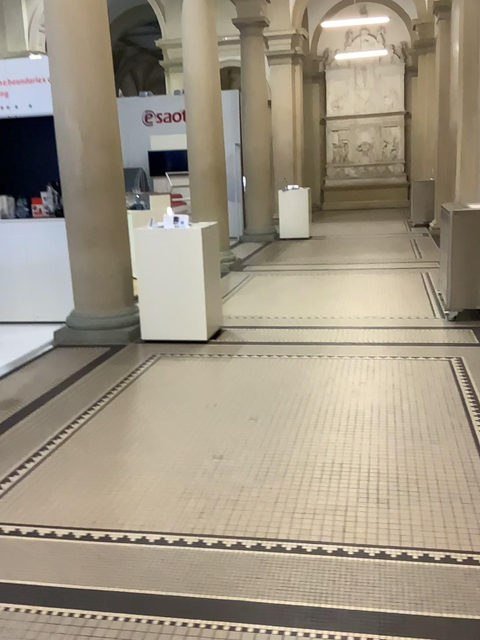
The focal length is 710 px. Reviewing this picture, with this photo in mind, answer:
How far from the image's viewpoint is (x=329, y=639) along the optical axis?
2.23m

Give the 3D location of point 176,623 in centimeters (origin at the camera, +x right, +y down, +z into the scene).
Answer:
(-21, 101, 234)

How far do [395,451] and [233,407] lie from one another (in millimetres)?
1131

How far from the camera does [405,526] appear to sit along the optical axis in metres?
2.88

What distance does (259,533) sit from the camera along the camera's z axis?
2.90 m

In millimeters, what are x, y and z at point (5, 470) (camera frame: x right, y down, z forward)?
(-1202, 774, 3628)

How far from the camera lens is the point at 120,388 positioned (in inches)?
192

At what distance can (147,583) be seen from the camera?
2.59m

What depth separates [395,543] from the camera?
276 centimetres

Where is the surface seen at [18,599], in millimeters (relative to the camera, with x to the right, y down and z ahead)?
(-788, 996, 2518)

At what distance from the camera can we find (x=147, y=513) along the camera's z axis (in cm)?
311

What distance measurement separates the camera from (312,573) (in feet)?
8.52

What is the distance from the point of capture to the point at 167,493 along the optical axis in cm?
329
